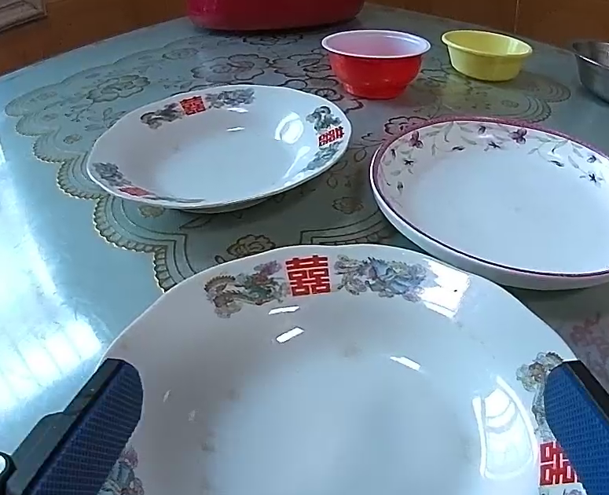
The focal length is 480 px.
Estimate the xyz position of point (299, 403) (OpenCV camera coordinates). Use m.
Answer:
(-0.003, 0.069, 0.207)

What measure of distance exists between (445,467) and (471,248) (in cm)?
15.1

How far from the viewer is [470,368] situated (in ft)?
0.664

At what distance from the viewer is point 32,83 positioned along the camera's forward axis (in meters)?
0.636

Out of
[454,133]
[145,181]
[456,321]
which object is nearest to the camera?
[456,321]

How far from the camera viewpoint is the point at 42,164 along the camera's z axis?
0.420m

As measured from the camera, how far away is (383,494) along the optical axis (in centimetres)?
17.0

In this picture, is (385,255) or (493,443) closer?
(493,443)

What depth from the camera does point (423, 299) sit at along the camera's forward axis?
0.225 meters

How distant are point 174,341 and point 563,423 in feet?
0.538

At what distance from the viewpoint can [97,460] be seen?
8.9 cm

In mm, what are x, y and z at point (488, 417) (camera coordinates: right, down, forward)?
(76, 73, 186)

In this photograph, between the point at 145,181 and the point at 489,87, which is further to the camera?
the point at 489,87

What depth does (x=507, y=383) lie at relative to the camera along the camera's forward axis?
188mm

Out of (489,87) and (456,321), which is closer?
(456,321)

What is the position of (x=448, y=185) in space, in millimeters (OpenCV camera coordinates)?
(107, -46, 349)

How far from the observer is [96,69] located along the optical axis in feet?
2.134

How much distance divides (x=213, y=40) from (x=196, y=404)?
0.665m

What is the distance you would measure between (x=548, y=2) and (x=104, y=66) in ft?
4.168

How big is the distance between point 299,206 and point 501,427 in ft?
0.704

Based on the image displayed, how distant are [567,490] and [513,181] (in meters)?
0.263

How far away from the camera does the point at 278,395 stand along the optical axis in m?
0.210

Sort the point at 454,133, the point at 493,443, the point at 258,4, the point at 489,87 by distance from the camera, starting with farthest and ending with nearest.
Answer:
the point at 258,4, the point at 489,87, the point at 454,133, the point at 493,443
